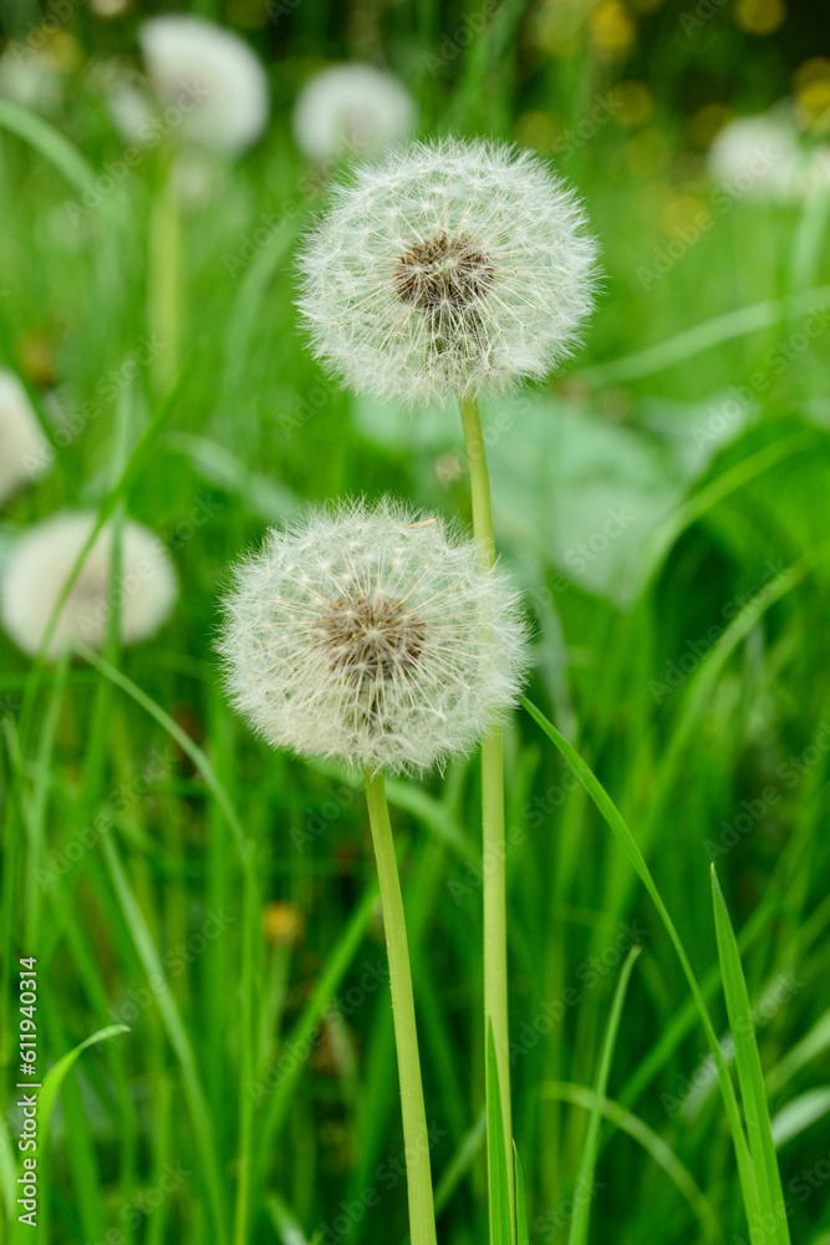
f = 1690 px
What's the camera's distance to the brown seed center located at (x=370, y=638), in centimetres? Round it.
25
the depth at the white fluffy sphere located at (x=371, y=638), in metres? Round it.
0.25
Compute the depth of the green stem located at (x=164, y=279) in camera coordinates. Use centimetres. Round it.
48
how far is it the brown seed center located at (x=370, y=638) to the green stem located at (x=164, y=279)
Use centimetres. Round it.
26
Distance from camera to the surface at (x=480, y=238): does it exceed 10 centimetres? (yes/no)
yes
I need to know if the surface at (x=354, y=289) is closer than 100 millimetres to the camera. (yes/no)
no
